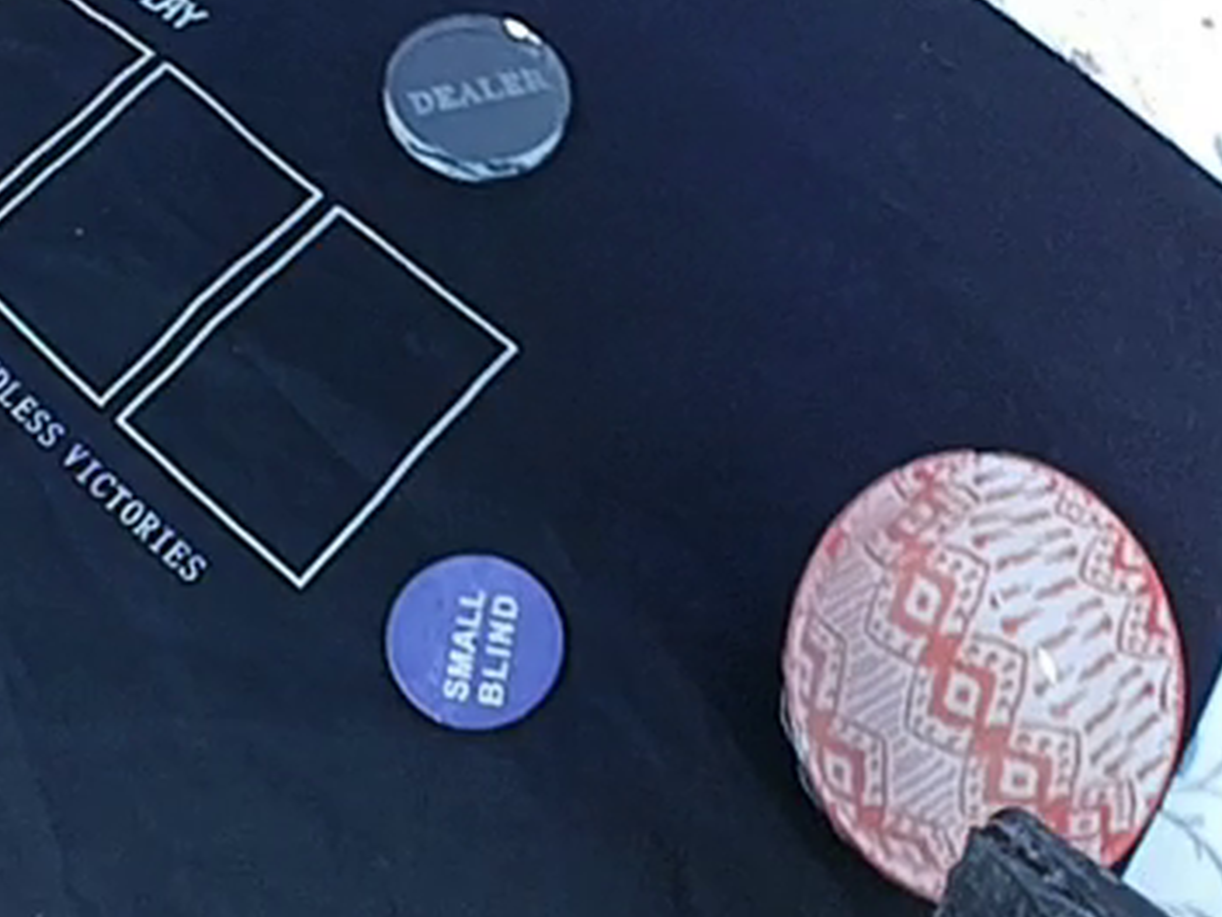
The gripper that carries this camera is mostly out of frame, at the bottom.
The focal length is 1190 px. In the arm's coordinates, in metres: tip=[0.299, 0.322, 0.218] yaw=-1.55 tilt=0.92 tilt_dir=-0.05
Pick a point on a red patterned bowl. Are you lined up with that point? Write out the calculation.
Red patterned bowl: pixel (984, 651)
Going straight down, the gripper lands at: (379, 878)
Error right in the image ~ 0.172 m
Error up in the image ~ 0.051 m
Image right, in the arm's axes = (cos(yaw), sin(yaw)) = (cos(-1.55), sin(-1.55)) = (0.021, -1.000)
Image up, in the arm's axes = (-sin(yaw), cos(yaw)) = (1.000, 0.021)
Move = error right * image right + error up * image up = 0.172 * (0.021, -1.000) + 0.051 * (1.000, 0.021) = (0.055, -0.171) m
New position = tip + move = (0.299, 0.322) + (0.055, -0.171) = (0.354, 0.151) m
Distance to move = sqrt(0.055**2 + (-0.171)**2) = 0.180 m
Lined up (within 0.02 m)? 0.180 >= 0.02, so no
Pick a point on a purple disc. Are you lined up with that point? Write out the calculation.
Purple disc: pixel (477, 633)
Going straight down, the gripper lands at: (379, 878)
Error right in the image ~ 0.026 m
Error up in the image ~ 0.064 m
Image right, in the arm's axes = (cos(yaw), sin(yaw)) = (cos(-1.55), sin(-1.55)) = (0.021, -1.000)
Image up, in the arm's axes = (-sin(yaw), cos(yaw)) = (1.000, 0.021)
Move = error right * image right + error up * image up = 0.026 * (0.021, -1.000) + 0.064 * (1.000, 0.021) = (0.065, -0.025) m
New position = tip + move = (0.299, 0.322) + (0.065, -0.025) = (0.364, 0.297) m
Distance to move = sqrt(0.065**2 + (-0.025)**2) = 0.070 m
Lined up (within 0.02 m)? 0.070 >= 0.02, so no
